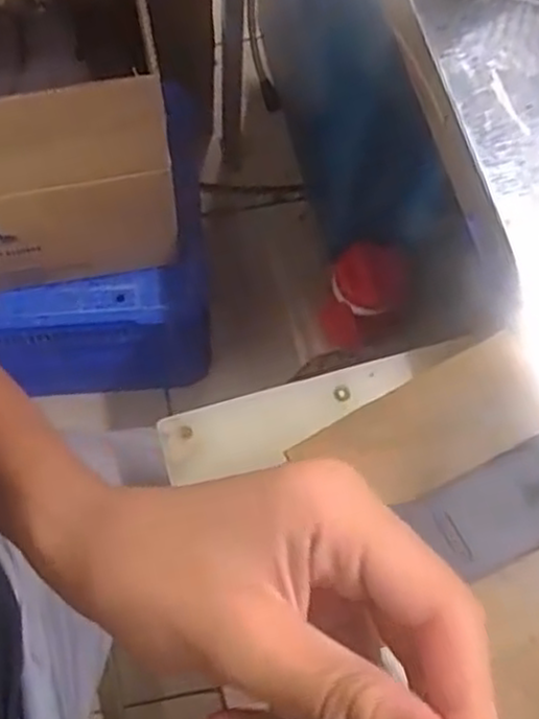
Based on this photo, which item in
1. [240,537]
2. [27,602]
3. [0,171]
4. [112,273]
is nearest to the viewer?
[240,537]

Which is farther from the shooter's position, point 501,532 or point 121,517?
point 501,532

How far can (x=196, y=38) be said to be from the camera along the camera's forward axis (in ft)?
3.966

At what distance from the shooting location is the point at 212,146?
4.563 ft

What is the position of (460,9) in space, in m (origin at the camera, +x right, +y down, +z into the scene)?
(0.138, -0.258, 0.564)

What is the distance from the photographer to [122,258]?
985mm

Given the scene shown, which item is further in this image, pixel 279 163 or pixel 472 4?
pixel 279 163

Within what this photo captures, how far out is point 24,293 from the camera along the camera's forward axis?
3.223 feet

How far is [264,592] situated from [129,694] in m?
1.024

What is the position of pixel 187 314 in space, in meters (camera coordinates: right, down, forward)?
(-0.115, -0.064, 1.025)

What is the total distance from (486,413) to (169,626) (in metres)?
0.260

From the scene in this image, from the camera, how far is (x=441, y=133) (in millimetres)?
962

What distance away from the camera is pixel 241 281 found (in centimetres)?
148.1

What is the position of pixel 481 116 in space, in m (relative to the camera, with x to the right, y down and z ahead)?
(0.145, -0.171, 0.541)

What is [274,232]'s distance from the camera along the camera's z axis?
1.442 m

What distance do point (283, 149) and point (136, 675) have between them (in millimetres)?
914

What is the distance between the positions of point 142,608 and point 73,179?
2.222 ft

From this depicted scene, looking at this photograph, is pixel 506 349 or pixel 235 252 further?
pixel 235 252

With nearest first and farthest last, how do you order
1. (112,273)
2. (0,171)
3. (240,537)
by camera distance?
(240,537)
(0,171)
(112,273)

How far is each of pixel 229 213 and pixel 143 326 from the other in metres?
0.475

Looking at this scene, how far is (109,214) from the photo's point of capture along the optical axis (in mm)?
876

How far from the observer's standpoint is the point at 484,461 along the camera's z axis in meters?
0.417

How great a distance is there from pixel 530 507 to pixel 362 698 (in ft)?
0.820
